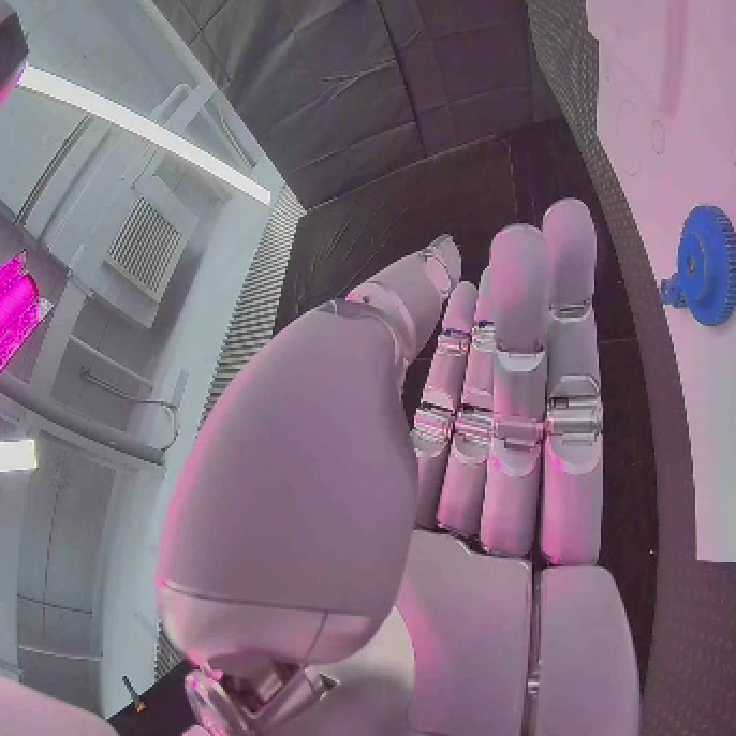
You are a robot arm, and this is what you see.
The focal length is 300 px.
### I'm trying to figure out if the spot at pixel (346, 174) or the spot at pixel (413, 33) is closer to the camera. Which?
spot at pixel (413, 33)

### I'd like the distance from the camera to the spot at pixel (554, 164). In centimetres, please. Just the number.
89

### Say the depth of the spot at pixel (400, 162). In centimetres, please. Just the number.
125

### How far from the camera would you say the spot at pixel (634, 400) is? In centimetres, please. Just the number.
63

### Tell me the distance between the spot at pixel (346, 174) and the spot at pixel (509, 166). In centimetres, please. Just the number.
78

